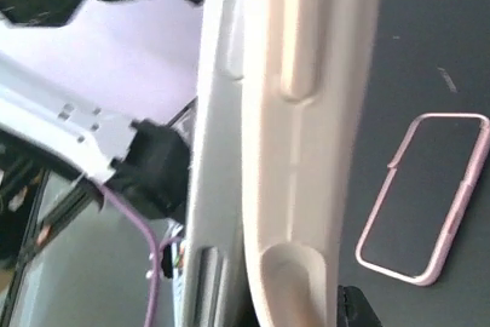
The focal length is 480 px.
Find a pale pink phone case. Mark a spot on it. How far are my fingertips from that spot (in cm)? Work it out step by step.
Where the fingertips would meet: at (308, 313), depth ≈ 9.6 cm
Pale pink phone case: at (430, 274), depth ≈ 34.6 cm
Ahead = object depth − fingertip depth = 34.6 − 9.6 = 25.0 cm
Right of the fingertips ≈ 9.6 cm
Down from the fingertips ≈ 5.9 cm
Distance = √(ahead² + right² + down²) = √(25.0² + 9.6² + 5.9²) = 27.4 cm
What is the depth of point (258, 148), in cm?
5.3
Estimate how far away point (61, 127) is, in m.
0.45
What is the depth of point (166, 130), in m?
0.51
